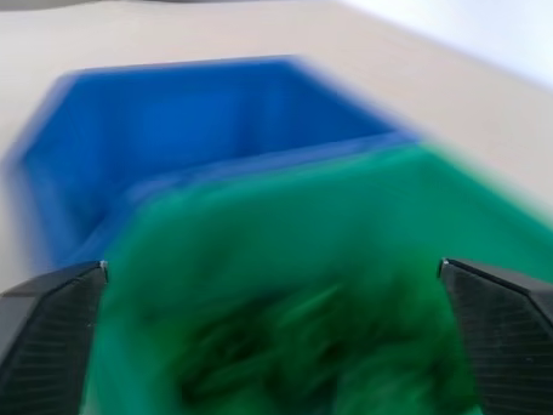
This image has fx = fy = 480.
The depth of the point at 216,413 is 17.7 centimeters.
The photo places the point at 228,396 at a depth of 18.4 centimeters.
Comparing the point at 140,169 and the point at 321,293, the smaller distance from the camera belongs to the point at 321,293.
The point at 231,414 lies at roughly 17.8 centimeters from the camera.
